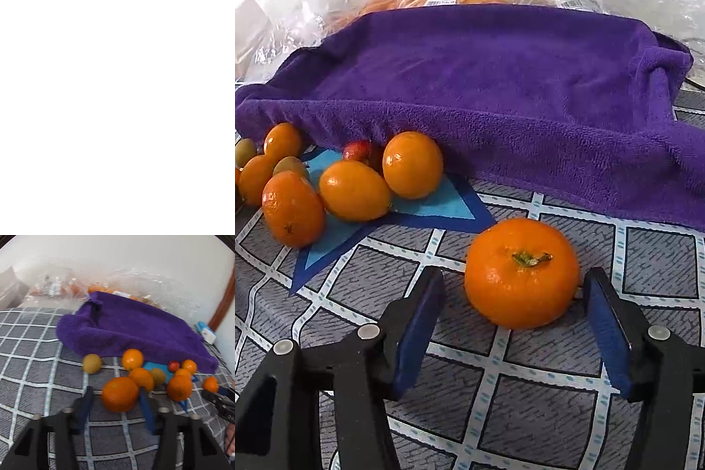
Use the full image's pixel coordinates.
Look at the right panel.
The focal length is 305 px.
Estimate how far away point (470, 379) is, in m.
0.097
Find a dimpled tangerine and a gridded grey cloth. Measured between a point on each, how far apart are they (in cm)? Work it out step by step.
Dimpled tangerine: at (521, 271), depth ≈ 9.6 cm
Gridded grey cloth: at (655, 270), depth ≈ 12.3 cm
Gap across the image ≈ 6.1 cm
Depth gap = 12.3 - 9.6 = 2.7 cm
Straight-line distance = √(gap across the image² + depth gap²) = √(6.1² + 2.7²) = 6.7 cm
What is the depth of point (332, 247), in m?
0.136
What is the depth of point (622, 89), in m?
0.210
